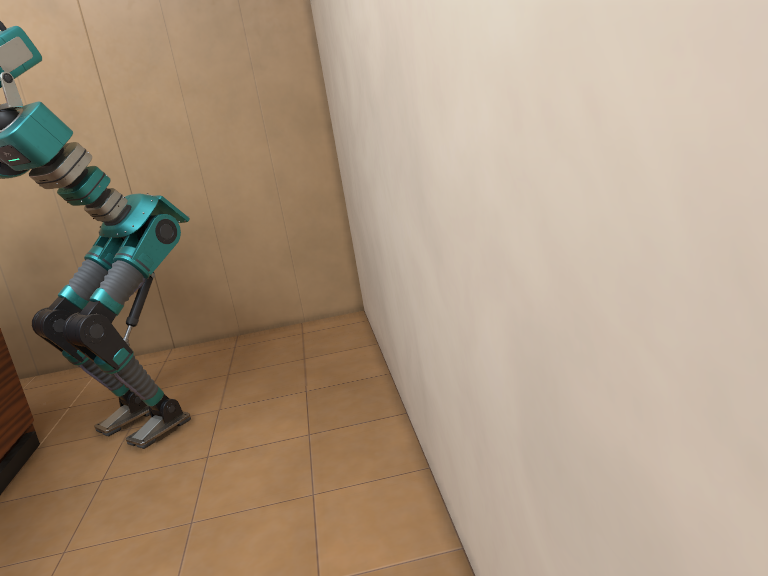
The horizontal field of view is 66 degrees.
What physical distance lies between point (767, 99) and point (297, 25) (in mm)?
2455

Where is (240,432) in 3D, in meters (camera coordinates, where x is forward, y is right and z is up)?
(1.825, -0.446, -0.449)

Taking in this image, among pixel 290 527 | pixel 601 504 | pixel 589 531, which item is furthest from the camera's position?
pixel 290 527

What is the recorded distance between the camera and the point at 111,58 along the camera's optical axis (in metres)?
2.339

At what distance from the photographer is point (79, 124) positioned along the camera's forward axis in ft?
7.817

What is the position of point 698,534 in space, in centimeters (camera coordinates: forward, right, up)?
(34.0, 18.2, -14.3)

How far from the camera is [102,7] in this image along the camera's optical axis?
228.8cm

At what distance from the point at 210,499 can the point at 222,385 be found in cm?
72.6

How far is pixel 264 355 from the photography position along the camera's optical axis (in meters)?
2.422

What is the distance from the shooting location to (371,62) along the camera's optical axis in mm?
1170

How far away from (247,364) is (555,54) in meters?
2.119

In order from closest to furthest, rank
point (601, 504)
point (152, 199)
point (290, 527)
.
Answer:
point (601, 504)
point (290, 527)
point (152, 199)

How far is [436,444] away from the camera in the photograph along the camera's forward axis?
130.5 centimetres

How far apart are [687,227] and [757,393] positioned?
0.280ft

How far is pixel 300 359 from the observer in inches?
91.31

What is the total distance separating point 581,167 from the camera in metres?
0.394

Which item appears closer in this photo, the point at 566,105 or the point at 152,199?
the point at 566,105

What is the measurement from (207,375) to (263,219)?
2.381 ft

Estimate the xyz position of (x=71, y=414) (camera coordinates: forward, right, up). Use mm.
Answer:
(2157, -1149, -465)

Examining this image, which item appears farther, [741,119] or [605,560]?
[605,560]

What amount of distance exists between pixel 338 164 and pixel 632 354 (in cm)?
231.4

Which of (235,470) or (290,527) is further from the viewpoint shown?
(235,470)

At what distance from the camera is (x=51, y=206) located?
8.026ft
